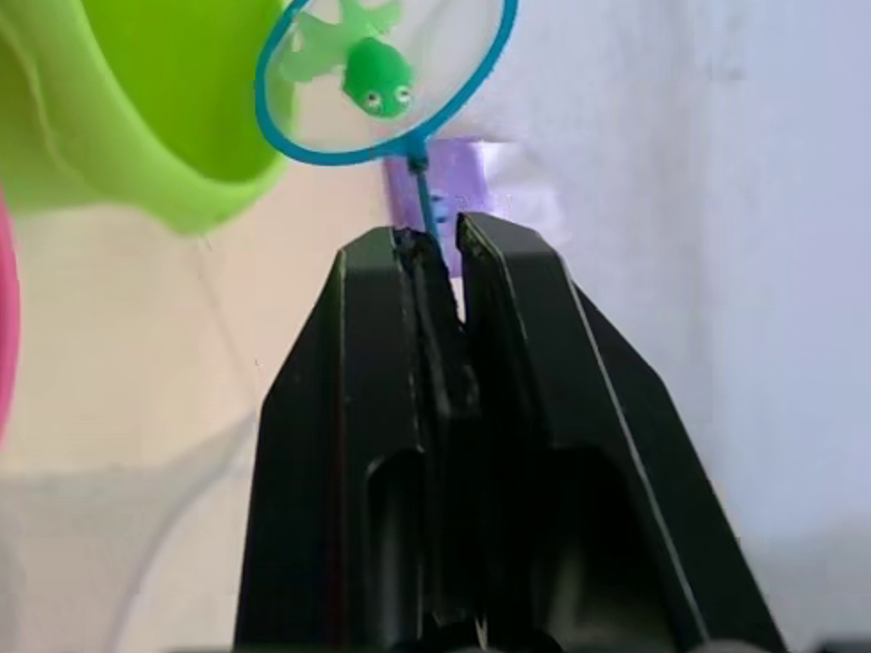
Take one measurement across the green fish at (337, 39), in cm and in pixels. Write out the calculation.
True span: about 3.2 cm
Edges: (296, 24), (411, 67)
Span in the image = sqrt((411 - 296)^2 + (67 - 24)^2) = 123 px
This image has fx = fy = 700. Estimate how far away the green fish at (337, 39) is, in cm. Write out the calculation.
Distance from the camera = focal length * true span / span in the image = 700 * 3.2 / 123 = 18.2 cm
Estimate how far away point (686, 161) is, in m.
0.648
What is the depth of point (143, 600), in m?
0.262
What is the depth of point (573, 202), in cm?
68.2
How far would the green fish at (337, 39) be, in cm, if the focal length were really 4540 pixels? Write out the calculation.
Distance from the camera = focal length * true span / span in the image = 4540 * 3.2 / 123 = 118.1 cm
